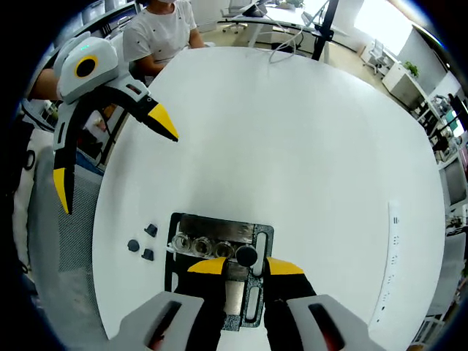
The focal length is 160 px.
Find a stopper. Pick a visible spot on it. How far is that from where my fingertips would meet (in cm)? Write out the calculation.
Where the fingertips would meet: at (245, 256), depth ≈ 12.5 cm
Stopper: at (246, 256), depth ≈ 12.7 cm
Ahead = object depth - fingertip depth = 12.7 - 12.5 = 0.2 cm
Right of the fingertips ≈ 0.2 cm
Down from the fingertips ≈ 0.1 cm
Total distance = sqrt(ahead^2 + right^2 + down^2) = sqrt(0.2^2 + 0.2^2 + 0.1^2) = 0.3 cm
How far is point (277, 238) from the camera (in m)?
0.193
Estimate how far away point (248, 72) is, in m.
0.294
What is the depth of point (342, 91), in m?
0.290
